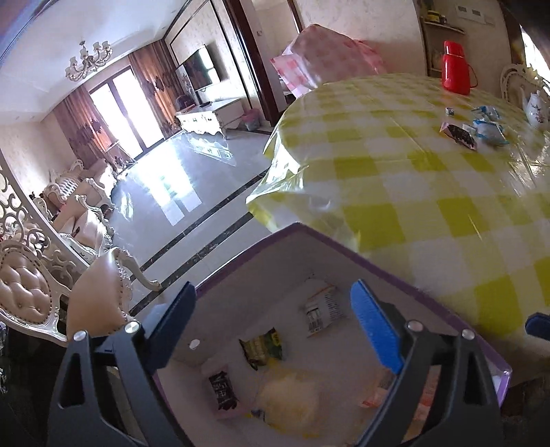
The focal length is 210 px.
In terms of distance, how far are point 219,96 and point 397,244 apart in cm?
382.9

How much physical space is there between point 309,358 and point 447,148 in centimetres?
39.4

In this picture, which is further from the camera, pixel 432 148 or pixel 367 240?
pixel 432 148

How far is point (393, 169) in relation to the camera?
10.03 inches

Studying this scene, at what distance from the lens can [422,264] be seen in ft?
0.52

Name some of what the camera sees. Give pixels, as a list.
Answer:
- purple-rimmed box (329, 264)

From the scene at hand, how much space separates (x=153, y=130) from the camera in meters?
3.96

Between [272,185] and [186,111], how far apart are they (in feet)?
14.17

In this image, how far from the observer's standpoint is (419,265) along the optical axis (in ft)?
0.52

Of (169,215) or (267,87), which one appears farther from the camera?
(267,87)

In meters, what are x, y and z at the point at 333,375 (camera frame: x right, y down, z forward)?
(0.070, 0.177, 0.198)

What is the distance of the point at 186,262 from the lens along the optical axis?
1.39 m

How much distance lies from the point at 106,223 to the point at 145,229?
2.308ft

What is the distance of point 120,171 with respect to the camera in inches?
145.68

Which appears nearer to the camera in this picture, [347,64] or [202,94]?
[347,64]

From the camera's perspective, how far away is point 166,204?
2.05 meters

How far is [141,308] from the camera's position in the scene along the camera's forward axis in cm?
118.8

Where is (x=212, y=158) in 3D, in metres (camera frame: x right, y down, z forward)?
(-0.774, -0.851, 2.499)
